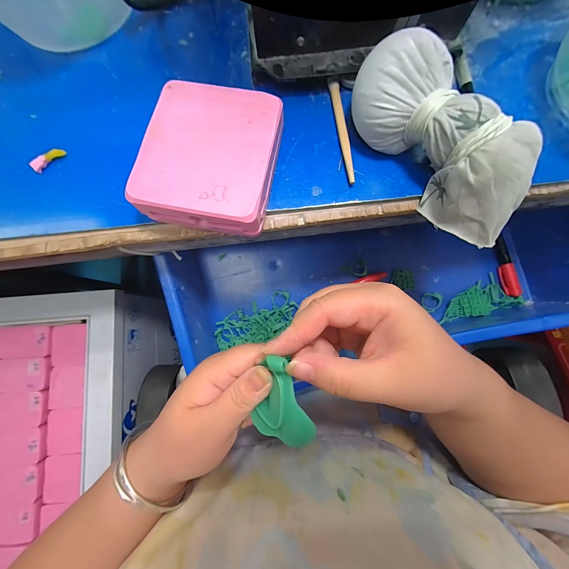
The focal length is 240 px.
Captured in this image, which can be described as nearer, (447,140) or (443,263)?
(447,140)

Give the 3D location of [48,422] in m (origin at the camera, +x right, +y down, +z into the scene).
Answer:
(-0.326, 0.190, 0.334)

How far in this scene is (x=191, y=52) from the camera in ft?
0.668

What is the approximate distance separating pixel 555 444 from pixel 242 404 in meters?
0.217

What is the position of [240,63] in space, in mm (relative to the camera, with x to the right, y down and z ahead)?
(-36, -183, 200)

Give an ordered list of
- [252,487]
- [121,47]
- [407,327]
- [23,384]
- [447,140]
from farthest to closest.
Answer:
[23,384] → [121,47] → [252,487] → [447,140] → [407,327]

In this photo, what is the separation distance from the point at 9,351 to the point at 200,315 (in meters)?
0.302

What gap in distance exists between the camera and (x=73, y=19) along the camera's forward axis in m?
0.205

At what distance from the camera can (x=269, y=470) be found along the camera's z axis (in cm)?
18.0

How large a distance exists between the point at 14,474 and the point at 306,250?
1.579 ft

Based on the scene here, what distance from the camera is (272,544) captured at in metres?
0.137

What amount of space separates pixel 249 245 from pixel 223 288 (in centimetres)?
6.8

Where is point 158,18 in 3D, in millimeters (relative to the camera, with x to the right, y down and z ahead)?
(-108, -229, 208)

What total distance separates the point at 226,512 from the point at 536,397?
37.7cm

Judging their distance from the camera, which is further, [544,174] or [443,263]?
[443,263]

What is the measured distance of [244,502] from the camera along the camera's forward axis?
161 mm

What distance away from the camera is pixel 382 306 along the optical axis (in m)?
0.128

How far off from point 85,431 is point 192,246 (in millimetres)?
292

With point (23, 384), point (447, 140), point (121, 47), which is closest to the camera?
point (447, 140)

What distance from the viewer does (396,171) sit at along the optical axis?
7.20 inches

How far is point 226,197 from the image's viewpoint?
0.498 ft

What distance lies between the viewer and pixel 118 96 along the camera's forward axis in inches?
7.73

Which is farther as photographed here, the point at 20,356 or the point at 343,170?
the point at 20,356
